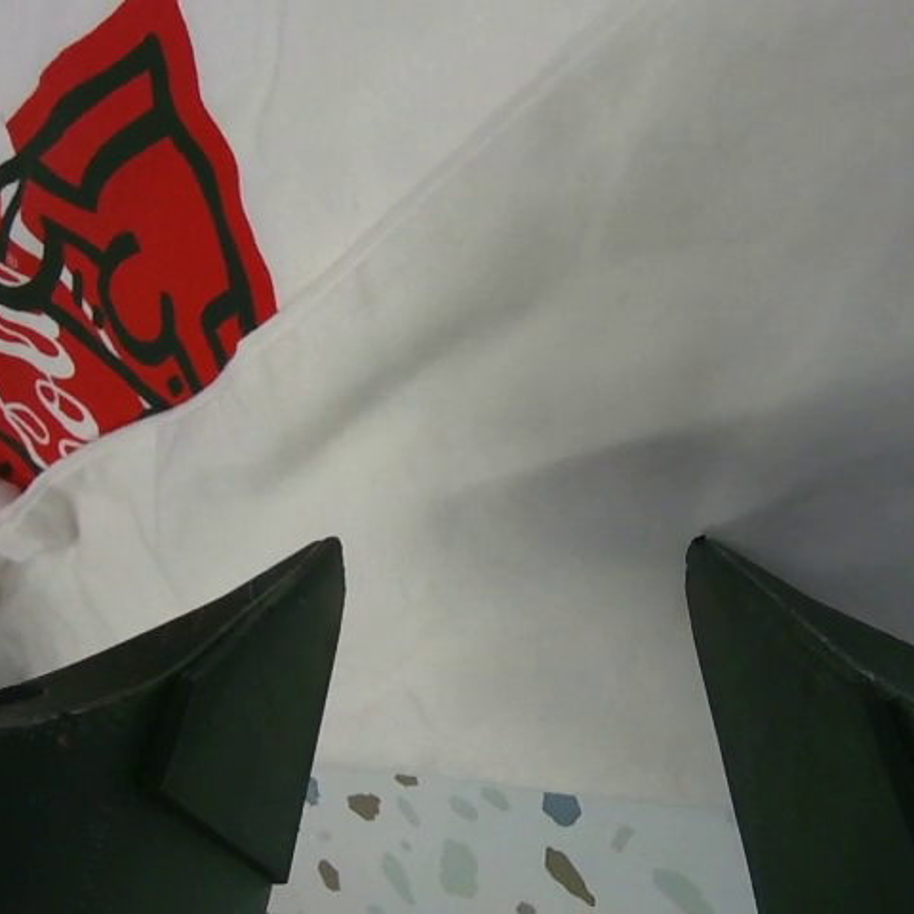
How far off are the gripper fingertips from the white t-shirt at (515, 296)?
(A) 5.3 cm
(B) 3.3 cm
(A) 5.3 cm
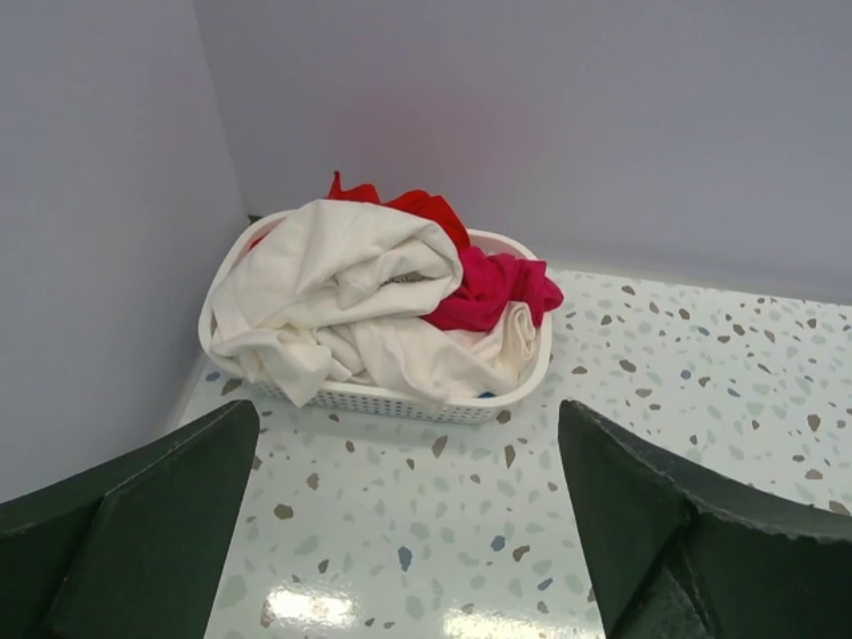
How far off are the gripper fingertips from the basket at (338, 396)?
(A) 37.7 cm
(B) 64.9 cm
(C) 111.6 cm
(A) 37.7 cm
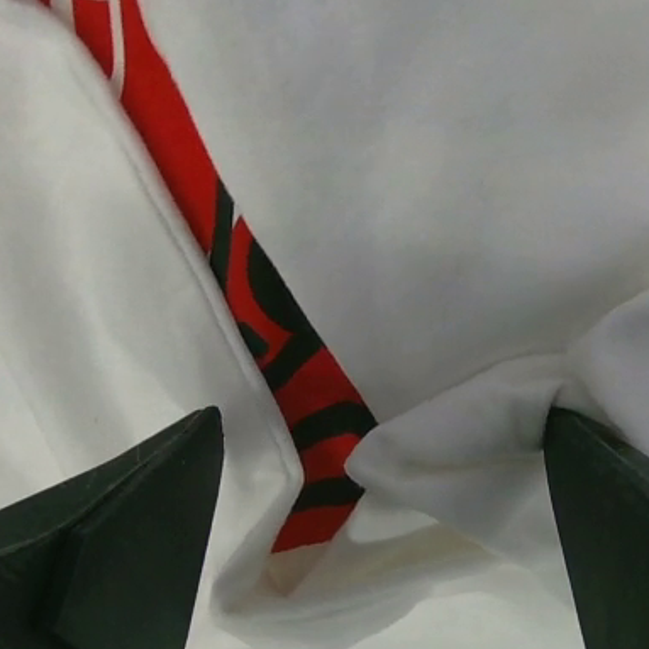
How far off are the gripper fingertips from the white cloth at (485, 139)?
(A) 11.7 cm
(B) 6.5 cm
(B) 6.5 cm
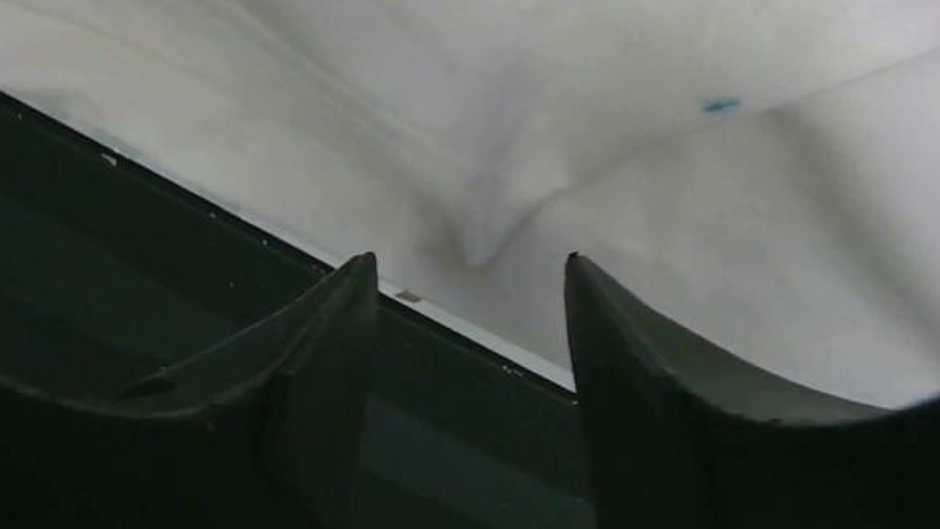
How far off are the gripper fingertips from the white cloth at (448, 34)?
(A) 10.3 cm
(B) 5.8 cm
(B) 5.8 cm
